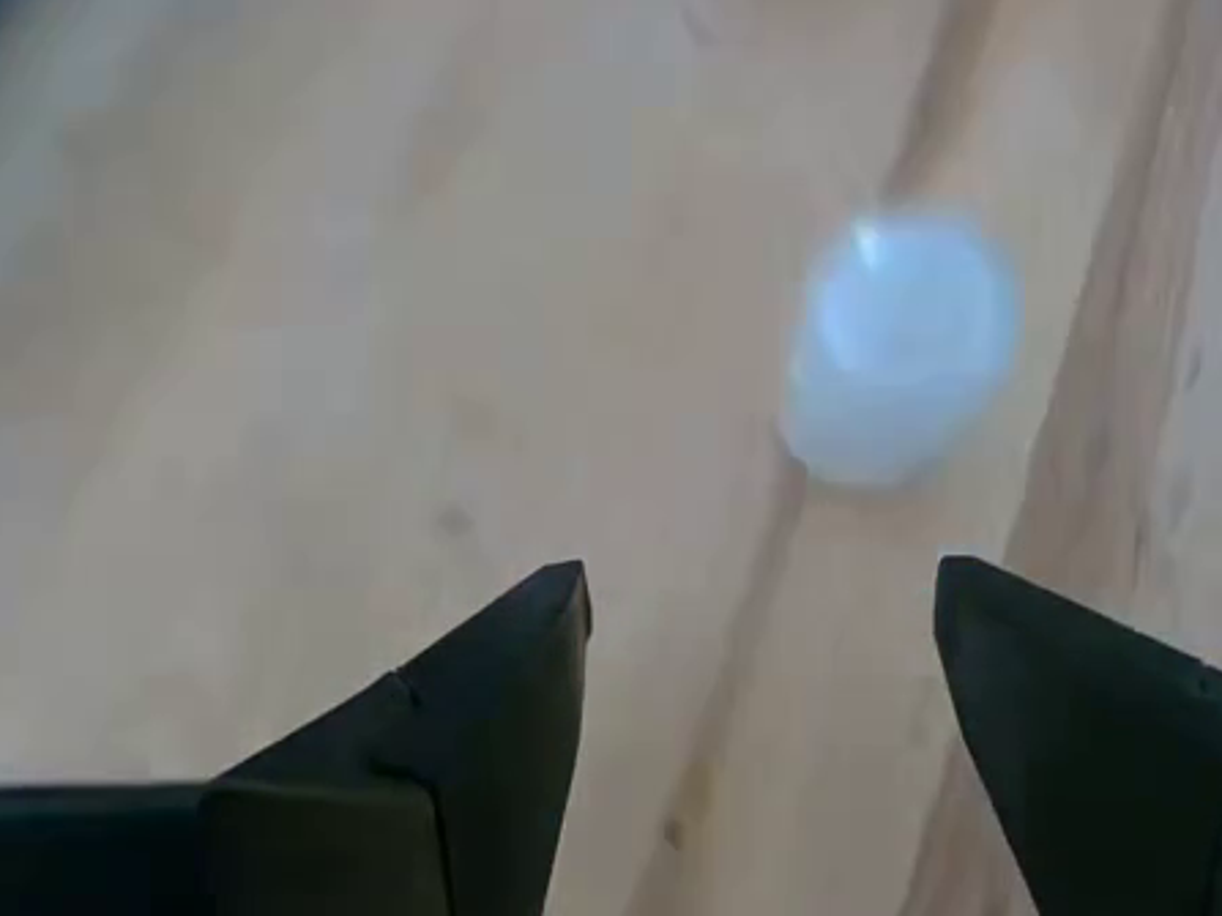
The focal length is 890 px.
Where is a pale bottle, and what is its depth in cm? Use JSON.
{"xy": [898, 345], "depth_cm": 19.5}
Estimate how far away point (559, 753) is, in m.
0.089
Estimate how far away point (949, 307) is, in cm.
19.7
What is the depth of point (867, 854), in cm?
16.9
